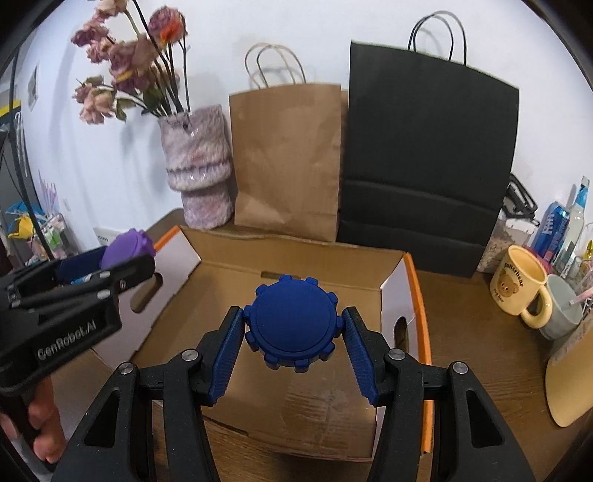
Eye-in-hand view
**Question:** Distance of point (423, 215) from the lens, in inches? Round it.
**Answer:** about 11 in

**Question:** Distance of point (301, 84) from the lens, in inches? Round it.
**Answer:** about 11 in

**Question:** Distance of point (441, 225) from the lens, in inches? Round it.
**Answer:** about 11 in

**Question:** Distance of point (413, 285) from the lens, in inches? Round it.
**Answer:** about 8 in

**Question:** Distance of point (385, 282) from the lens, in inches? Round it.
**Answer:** about 11 in

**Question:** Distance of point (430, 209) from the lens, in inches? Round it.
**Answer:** about 11 in

